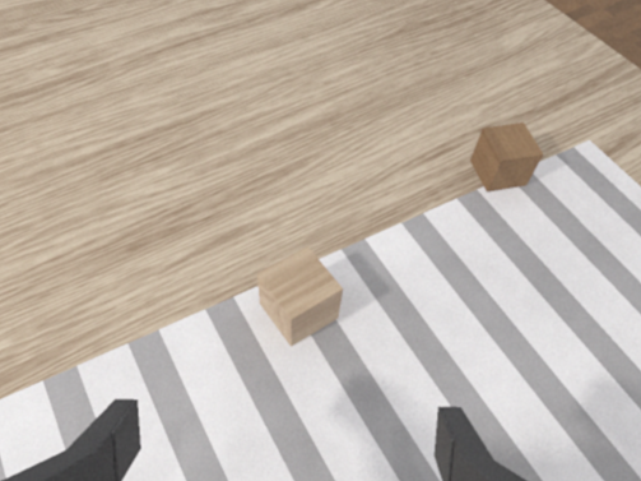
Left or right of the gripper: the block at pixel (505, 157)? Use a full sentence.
The block at pixel (505, 157) is positioned to the gripper's right.
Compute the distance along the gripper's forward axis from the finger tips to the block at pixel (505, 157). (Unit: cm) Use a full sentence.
Along where the gripper points, the separation between its tips and the block at pixel (505, 157) is 16.1cm.
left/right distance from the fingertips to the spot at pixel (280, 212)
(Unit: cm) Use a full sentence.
For the fingers to line up with the spot at pixel (280, 212), the hand should shift 1.4cm left.
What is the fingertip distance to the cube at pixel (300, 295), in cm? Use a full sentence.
The Euclidean distance from the gripper fingertips to the cube at pixel (300, 295) is 8.9cm.
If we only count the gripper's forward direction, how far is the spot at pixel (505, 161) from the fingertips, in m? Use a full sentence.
The approach-axis offset between the TCP and the spot at pixel (505, 161) is 0.160m.
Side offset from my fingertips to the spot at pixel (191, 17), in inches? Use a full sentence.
Measured sideways from the fingers, the position of the spot at pixel (191, 17) is 3.4in left.
